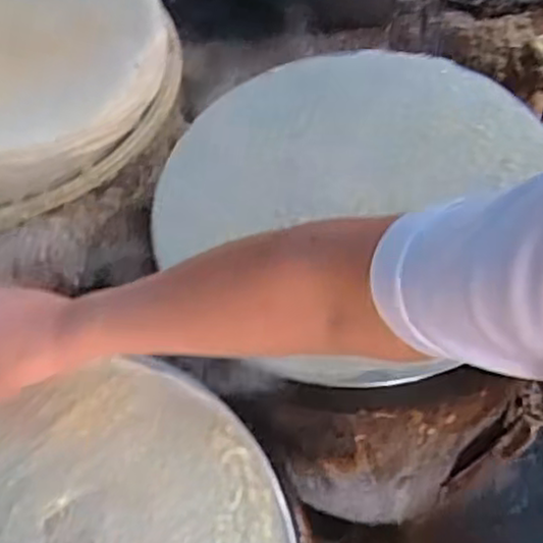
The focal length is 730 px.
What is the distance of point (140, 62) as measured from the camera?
75.3cm

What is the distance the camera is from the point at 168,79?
2.605 ft

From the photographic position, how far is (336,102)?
723 millimetres

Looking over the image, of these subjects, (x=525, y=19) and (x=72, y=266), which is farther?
(x=525, y=19)

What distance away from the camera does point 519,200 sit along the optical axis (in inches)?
12.12

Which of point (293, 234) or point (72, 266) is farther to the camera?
point (72, 266)

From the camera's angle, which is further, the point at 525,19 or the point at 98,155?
the point at 525,19

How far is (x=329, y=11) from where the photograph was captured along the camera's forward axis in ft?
6.499

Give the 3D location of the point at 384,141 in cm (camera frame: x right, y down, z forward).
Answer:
(10.9, -12.5, 68.4)

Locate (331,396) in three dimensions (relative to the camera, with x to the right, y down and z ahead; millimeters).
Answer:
(47, 95, 579)

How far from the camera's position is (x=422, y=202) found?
65.2 centimetres

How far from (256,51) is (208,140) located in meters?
1.494

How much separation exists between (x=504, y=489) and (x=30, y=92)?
1.072m

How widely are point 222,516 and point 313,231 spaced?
0.746 feet

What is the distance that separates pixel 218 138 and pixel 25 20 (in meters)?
0.273

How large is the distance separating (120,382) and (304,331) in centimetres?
21.5

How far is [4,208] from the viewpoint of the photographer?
71.5 centimetres

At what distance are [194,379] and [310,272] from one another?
0.205m

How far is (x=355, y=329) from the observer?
1.365 feet

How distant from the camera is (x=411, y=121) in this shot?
2.280 ft

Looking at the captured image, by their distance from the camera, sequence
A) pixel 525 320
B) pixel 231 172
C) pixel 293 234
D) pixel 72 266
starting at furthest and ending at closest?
1. pixel 72 266
2. pixel 231 172
3. pixel 293 234
4. pixel 525 320

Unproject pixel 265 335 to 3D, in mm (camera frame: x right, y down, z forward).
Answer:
(-3, 37, 448)

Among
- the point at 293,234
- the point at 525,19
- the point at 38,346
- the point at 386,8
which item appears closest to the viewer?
the point at 293,234
